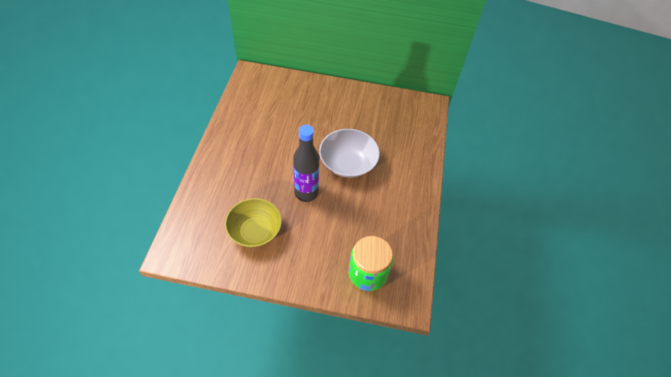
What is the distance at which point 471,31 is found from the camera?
121.0cm

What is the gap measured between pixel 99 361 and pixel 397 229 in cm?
114.1

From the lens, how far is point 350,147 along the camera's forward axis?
124.8 cm

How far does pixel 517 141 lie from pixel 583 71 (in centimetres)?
69.0

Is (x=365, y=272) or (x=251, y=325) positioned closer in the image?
(x=365, y=272)

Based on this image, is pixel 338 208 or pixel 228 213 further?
pixel 338 208

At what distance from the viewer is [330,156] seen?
1.226 m

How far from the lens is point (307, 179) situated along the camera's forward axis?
1075mm

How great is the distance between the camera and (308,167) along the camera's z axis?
3.416 ft

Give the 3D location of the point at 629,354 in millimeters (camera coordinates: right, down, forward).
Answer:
(1045, 590, 1672)

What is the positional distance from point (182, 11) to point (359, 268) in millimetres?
2226

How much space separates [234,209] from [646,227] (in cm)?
178.2

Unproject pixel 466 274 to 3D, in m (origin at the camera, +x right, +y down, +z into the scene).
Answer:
(0.505, 0.331, 1.816)

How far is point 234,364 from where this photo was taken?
158.6cm

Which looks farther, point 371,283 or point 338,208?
point 338,208

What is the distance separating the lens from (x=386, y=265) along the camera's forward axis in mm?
959

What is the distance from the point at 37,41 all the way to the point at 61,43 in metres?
0.125

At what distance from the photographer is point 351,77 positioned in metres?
1.415

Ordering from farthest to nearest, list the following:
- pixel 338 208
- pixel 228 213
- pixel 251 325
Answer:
pixel 251 325 → pixel 338 208 → pixel 228 213

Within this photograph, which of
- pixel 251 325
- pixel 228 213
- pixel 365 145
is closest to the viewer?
pixel 228 213

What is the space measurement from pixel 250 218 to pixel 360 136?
360mm

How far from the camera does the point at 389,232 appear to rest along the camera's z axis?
1.119m

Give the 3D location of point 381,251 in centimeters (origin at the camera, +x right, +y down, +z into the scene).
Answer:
(9.5, 13.1, 97.5)
